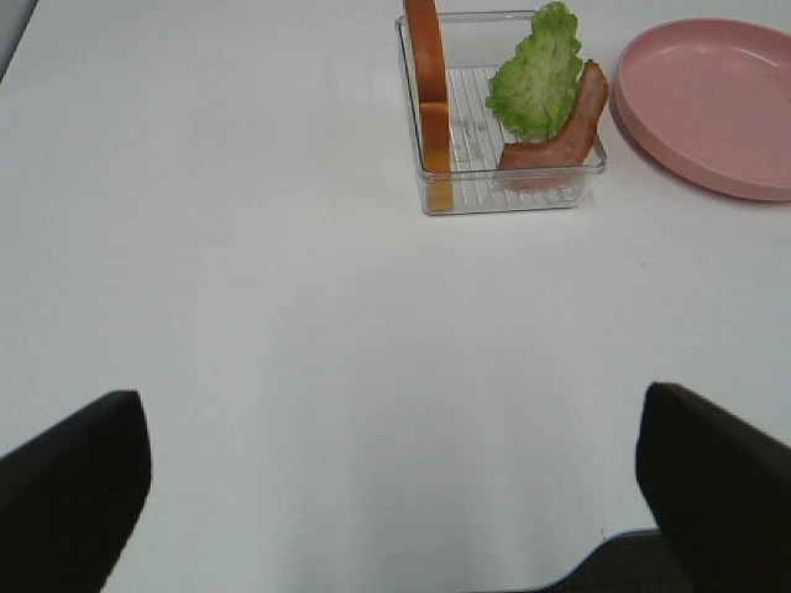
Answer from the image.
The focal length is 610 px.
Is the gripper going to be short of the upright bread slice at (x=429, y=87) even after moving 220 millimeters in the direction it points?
yes
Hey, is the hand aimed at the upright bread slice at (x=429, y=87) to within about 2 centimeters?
no
